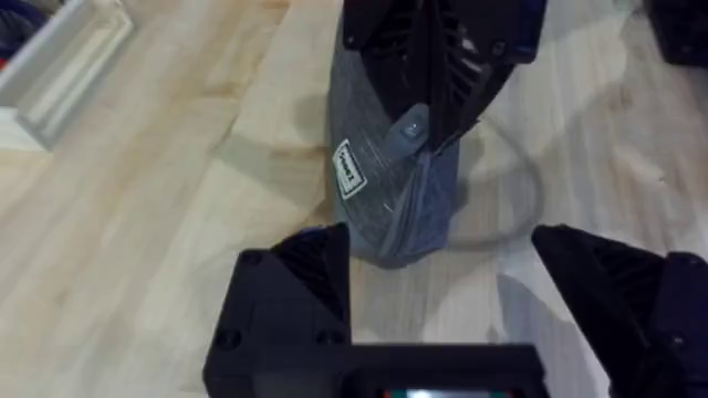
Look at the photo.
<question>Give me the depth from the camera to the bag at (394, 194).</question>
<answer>23.0 cm</answer>
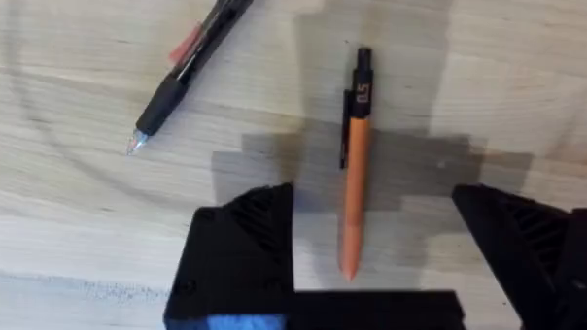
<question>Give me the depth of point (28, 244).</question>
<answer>22.2 cm</answer>
